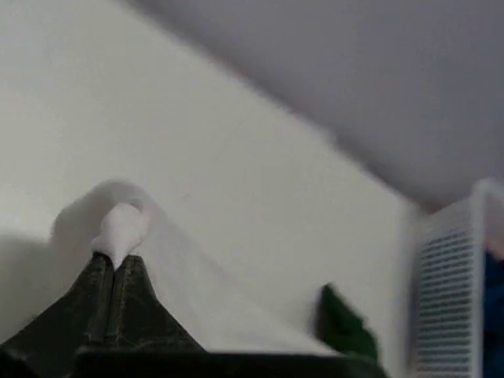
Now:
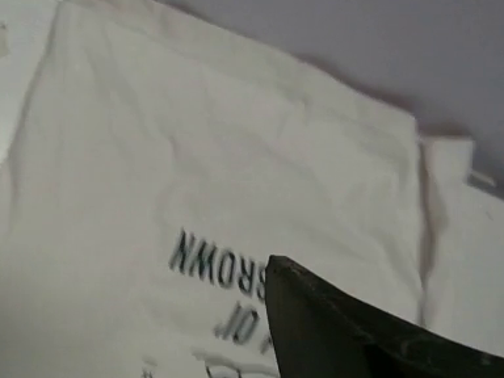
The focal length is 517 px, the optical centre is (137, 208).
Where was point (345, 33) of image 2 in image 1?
[258, 24]
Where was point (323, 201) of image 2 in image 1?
[241, 147]
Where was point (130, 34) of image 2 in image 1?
[113, 7]
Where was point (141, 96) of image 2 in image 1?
[119, 48]
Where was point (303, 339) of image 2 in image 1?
on the gripper
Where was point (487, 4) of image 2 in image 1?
[342, 2]
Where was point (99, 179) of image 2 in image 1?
[88, 96]
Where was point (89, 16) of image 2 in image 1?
out of view
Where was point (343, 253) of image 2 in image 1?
[255, 186]
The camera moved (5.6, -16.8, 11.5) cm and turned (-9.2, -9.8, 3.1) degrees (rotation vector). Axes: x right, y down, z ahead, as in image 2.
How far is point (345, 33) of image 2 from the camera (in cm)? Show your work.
Match in image 1: (258, 24)
Lens distortion: small
Corrected for the turn = (258, 24) rotated by (9.2, 9.8, -3.1) degrees = (356, -101)
Disparity in y = -101 − 33 = -134 px
Pixels from centre = -101 − 208 = -309 px
Depth = (focal length × move down − pixels from centre × move ahead) ÷ disparity = (517 × (-16.8) − (-309) × 11.5) ÷ (-134) = (-8685.6 − (-3553.5)) ÷ (-134) = -5132.1 ÷ (-134) = 38.3 cm
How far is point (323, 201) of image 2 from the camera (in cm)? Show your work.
Match in image 1: (241, 147)
Lens distortion: small
Corrected for the turn = (241, 147) rotated by (9.2, 9.8, -3.1) degrees = (337, 46)
Disparity in y = 46 − 201 = -155 px
Pixels from centre = 46 − 208 = -162 px
Depth = (focal length × move down − pixels from centre × move ahead) ÷ disparity = (517 × (-16.8) − (-162) × 11.5) ÷ (-155) = (-8685.6 − (-1863)) ÷ (-155) = -6822.6 ÷ (-155) = 44.0 cm
